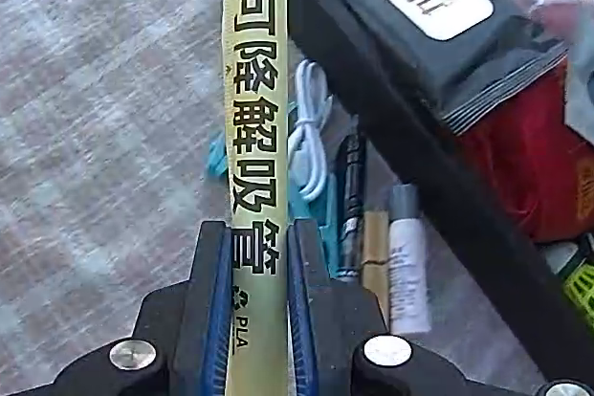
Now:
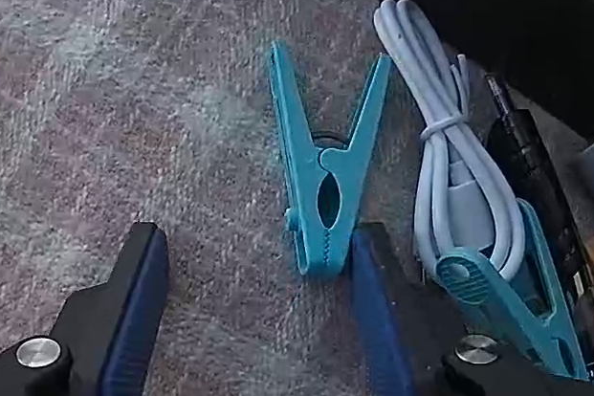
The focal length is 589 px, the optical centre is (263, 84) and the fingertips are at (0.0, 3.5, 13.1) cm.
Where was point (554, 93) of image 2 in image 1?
[383, 147]
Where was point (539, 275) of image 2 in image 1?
[326, 207]
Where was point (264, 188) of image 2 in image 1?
[215, 121]
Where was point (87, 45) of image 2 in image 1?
[162, 31]
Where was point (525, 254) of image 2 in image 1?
[321, 194]
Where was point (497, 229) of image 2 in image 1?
[311, 176]
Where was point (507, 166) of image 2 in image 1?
[338, 158]
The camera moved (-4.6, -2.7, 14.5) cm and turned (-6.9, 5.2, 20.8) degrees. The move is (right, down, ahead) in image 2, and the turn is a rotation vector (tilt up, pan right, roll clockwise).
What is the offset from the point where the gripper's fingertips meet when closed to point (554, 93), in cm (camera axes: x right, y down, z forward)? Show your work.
Same point in image 1: (383, 147)
Lens distortion: too large to triangulate
Estimated depth ~ 14.0 cm
Right of the camera ~ 7.6 cm
Down from the camera ~ 0.2 cm
Offset = (right, down, depth) - fingertips = (7.6, 0.2, 14.0) - (0.0, 3.5, 13.1) = (7.6, -3.3, 0.9) cm
Between the fingers? no
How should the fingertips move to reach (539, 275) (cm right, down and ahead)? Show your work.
Same point in image 1: (326, 207)
Lens distortion: too large to triangulate
Estimated depth ~ 11.8 cm
Right of the camera ~ 6.3 cm
Down from the camera ~ 4.3 cm
Offset = (right, down, depth) - fingertips = (6.3, 4.3, 11.8) - (0.0, 3.5, 13.1) = (6.3, 0.8, -1.3) cm
Between the fingers? no
